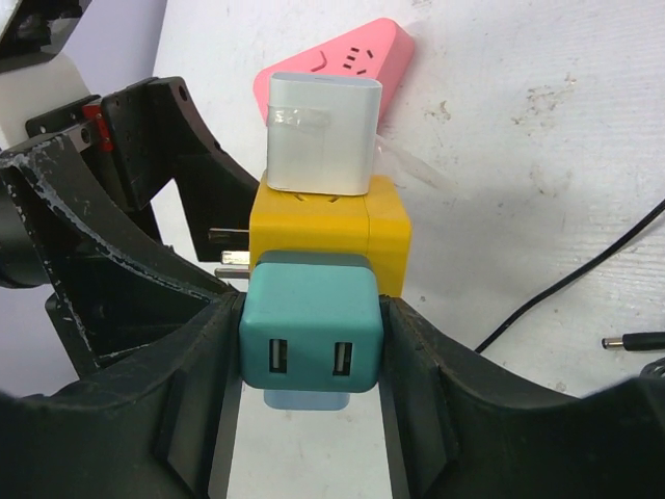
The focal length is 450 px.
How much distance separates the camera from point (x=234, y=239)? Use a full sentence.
Point (x=234, y=239) sits 24.7 centimeters from the camera.
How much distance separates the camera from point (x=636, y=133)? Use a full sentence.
Point (x=636, y=133) sits 22.9 centimeters from the camera.
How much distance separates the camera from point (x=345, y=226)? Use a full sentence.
Point (x=345, y=226) sits 15.9 centimeters from the camera.
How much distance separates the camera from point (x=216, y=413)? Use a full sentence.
Point (x=216, y=413) sits 10.3 centimeters from the camera.
